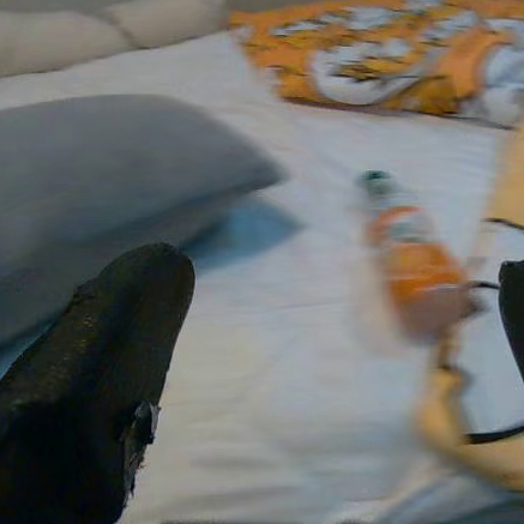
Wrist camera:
> What's the minimum gripper opening that fits around the bottle?
5.0 cm
